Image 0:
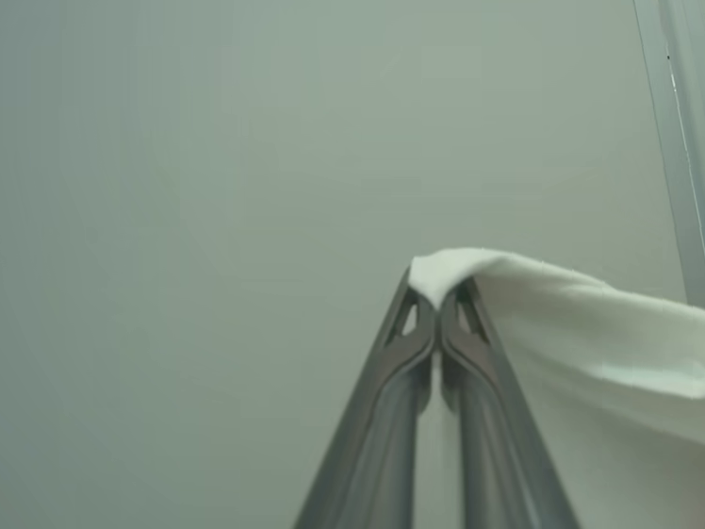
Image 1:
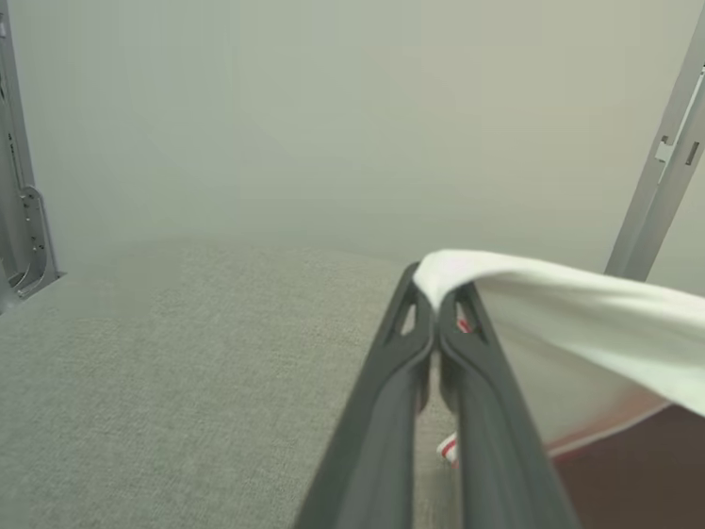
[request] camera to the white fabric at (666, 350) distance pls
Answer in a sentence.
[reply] Seen from the camera, the white fabric at (666, 350) lies at a depth of 4.2 inches.
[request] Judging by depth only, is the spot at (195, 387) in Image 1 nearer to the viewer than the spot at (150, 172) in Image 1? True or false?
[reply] true
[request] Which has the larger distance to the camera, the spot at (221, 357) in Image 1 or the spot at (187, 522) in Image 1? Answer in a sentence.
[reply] Comparing how far the spot at (221, 357) in Image 1 and the spot at (187, 522) in Image 1 are from the camera, the farther is the spot at (221, 357) in Image 1.
